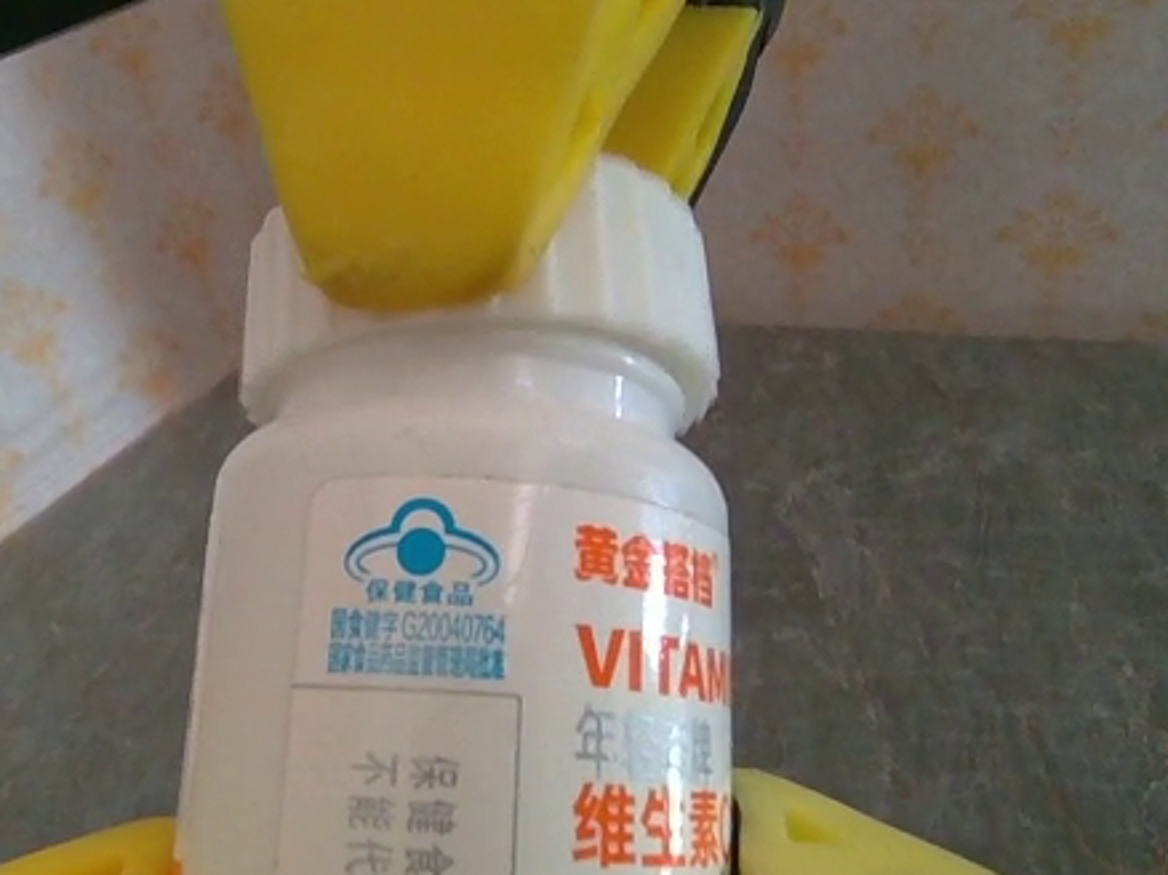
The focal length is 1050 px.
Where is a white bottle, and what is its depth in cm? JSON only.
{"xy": [460, 806], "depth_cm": 6.3}
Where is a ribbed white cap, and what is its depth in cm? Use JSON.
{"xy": [620, 278], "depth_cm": 7.7}
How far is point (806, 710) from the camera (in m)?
0.37
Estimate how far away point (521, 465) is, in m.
0.07
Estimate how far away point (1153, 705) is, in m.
0.35
